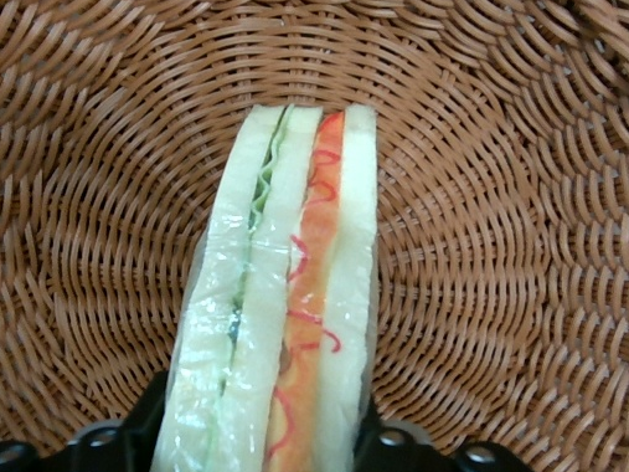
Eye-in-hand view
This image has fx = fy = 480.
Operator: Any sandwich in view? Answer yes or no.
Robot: yes
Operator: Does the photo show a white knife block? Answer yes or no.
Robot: no
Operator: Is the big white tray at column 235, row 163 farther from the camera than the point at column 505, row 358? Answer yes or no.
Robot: I don't see a big white tray.
